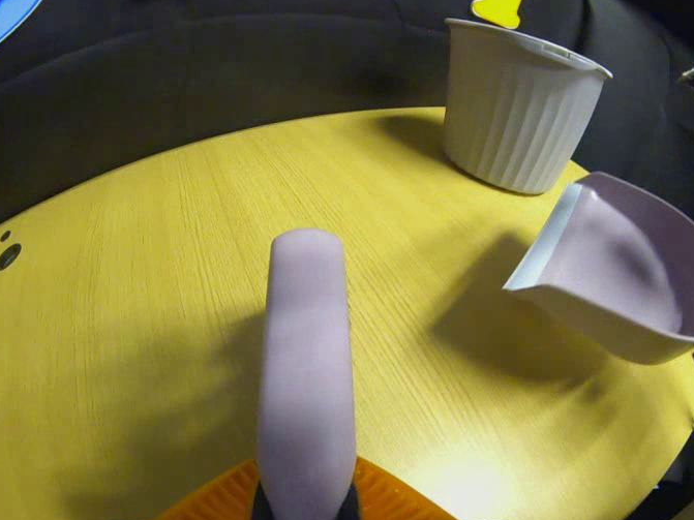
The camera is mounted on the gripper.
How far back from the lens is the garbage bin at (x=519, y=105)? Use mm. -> I'd estimate 305 millimetres.
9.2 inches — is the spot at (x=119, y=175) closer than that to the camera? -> no
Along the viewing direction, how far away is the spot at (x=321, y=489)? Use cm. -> Its depth is about 8.5 centimetres.
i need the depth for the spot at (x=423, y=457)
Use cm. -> I'd say 17.9 centimetres.
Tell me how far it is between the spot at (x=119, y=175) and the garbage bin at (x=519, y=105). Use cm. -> 52.4 centimetres
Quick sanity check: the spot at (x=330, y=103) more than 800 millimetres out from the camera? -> no
